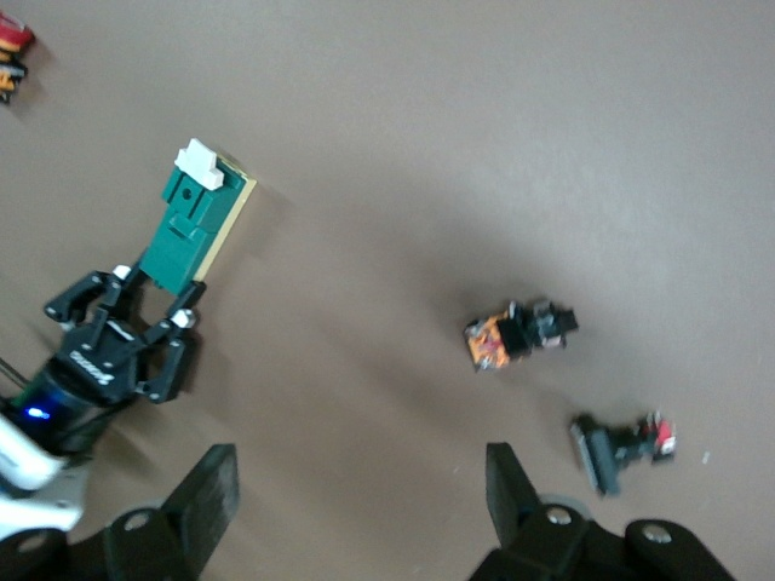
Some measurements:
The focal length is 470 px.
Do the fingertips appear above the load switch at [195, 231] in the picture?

no

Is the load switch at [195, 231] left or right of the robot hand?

left

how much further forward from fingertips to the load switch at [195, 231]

23.3 centimeters

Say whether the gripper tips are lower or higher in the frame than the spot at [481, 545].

higher

